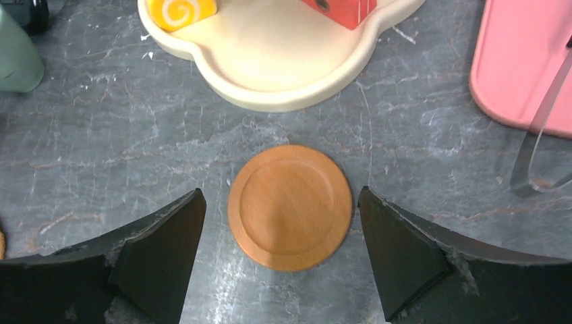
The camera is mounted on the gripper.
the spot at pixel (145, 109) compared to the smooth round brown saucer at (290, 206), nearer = the smooth round brown saucer at (290, 206)
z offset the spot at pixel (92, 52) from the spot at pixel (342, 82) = 73 millimetres
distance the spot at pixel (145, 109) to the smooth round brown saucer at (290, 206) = 164 millimetres
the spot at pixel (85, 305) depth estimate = 62 millimetres
